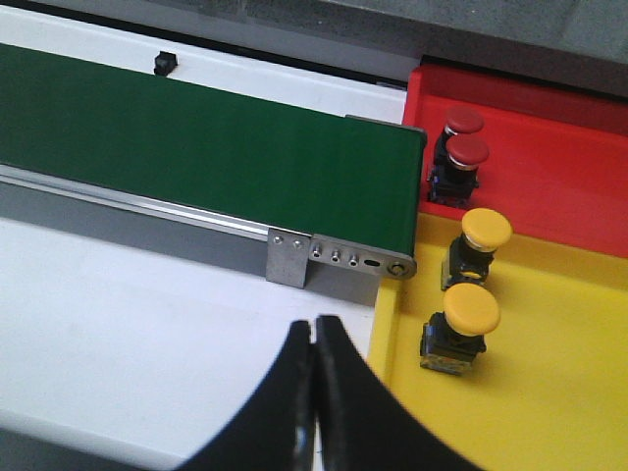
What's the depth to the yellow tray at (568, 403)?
From the viewpoint of this photo, the yellow tray at (568, 403) is 14.2 inches away.
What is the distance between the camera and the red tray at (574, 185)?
The depth of the red tray at (574, 185) is 20.6 inches.
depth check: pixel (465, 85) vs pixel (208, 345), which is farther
In this photo, of pixel (465, 85) and pixel (208, 345), the more distant one is pixel (465, 85).
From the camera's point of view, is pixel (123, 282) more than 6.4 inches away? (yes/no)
Yes.
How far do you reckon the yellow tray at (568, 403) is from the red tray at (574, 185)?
The distance separating the yellow tray at (568, 403) and the red tray at (574, 185) is roughly 10.0 inches.
